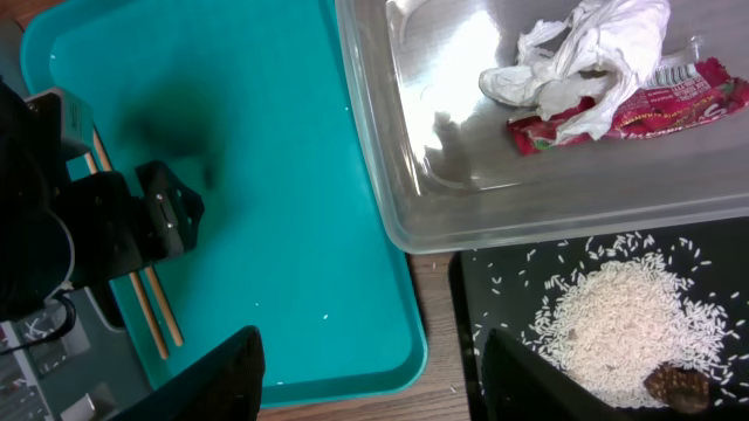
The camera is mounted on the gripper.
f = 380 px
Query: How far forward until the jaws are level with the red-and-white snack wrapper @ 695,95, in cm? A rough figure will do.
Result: 17
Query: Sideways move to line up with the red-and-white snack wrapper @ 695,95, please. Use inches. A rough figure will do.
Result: right: 8
